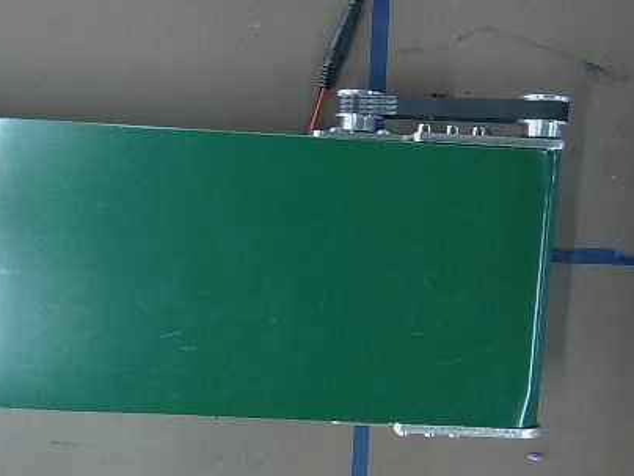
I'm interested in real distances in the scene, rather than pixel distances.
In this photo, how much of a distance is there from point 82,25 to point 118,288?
16.4 centimetres

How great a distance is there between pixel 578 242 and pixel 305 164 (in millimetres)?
191

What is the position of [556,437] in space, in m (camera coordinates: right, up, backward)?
(0.155, -0.129, -0.462)

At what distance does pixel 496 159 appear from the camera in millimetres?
377

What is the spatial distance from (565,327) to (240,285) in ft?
0.705

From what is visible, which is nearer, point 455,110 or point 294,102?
point 455,110

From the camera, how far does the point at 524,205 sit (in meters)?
0.380

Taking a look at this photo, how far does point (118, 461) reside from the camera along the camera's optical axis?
454 millimetres

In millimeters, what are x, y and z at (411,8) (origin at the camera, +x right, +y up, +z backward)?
(57, 136, -439)

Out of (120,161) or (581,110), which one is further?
(581,110)

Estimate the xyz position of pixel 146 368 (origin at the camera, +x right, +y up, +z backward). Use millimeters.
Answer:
(-89, -68, -379)

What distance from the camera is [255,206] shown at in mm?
377

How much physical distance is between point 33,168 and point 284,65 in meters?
0.157

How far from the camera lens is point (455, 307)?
1.257 ft

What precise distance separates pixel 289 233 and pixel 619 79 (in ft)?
0.756

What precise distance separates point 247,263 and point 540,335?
0.162 meters

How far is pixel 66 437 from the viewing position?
45.2 centimetres

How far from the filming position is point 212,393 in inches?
14.95

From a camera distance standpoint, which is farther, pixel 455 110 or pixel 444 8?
pixel 444 8

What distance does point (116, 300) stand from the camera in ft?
1.240

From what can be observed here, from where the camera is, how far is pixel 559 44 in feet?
1.455
